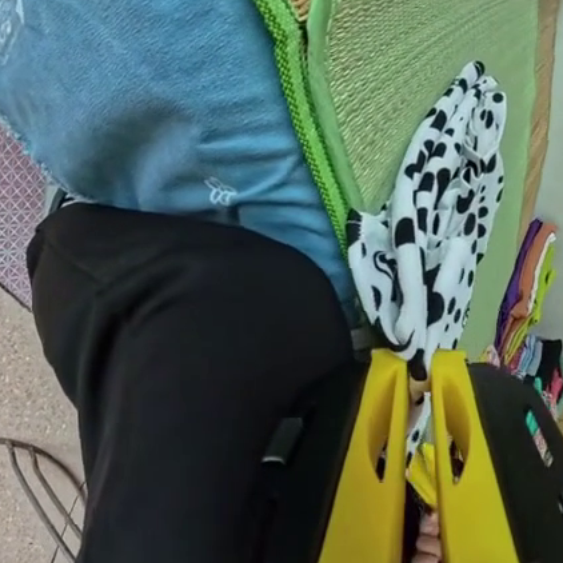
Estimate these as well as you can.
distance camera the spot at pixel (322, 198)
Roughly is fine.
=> 275 mm
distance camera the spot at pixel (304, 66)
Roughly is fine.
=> 228 mm
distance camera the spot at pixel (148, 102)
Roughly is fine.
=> 247 mm
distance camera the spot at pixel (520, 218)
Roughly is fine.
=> 1262 mm
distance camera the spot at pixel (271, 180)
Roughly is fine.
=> 282 mm
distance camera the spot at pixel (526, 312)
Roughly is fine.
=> 1319 mm
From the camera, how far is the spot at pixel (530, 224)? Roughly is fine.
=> 1579 mm
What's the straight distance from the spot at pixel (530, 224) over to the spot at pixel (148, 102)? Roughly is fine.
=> 1862 mm
